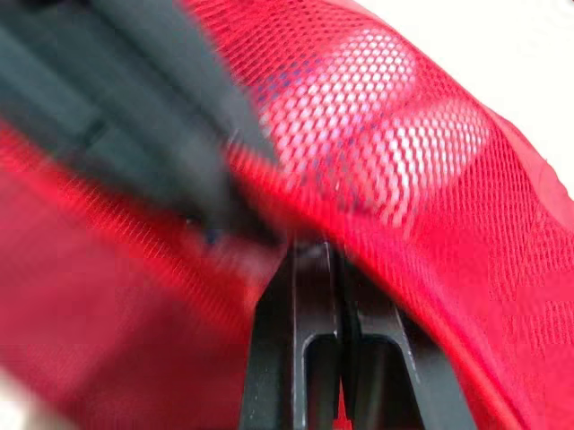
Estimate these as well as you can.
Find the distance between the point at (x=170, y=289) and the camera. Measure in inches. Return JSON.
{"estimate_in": 3.4}

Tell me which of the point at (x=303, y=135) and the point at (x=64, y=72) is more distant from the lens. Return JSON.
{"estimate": "point at (x=303, y=135)"}

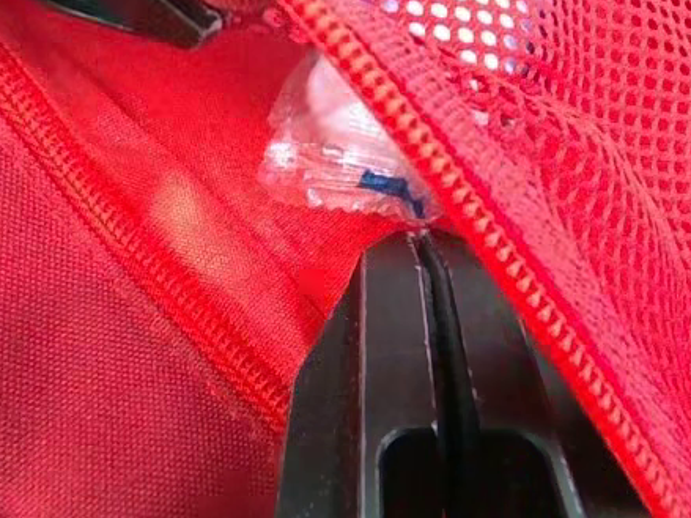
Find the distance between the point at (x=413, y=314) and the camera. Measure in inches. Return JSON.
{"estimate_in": 2.7}

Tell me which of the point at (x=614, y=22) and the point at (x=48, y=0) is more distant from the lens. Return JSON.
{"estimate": "point at (x=614, y=22)"}

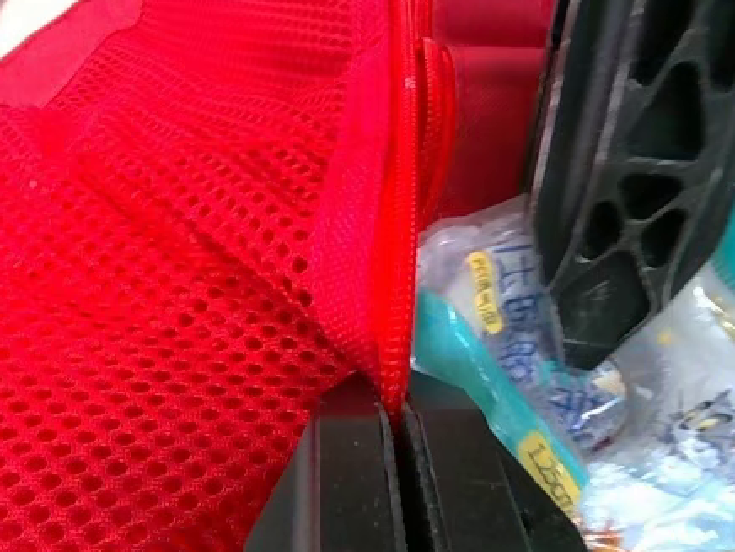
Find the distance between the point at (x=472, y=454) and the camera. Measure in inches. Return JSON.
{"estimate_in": 2.7}

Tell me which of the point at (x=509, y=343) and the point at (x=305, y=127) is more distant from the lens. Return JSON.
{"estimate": "point at (x=305, y=127)"}

